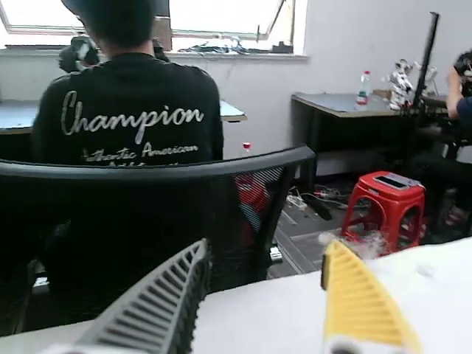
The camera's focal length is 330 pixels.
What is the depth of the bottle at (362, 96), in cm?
179.8
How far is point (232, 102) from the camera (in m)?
2.085
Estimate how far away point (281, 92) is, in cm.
217.2
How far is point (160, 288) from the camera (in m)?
0.094
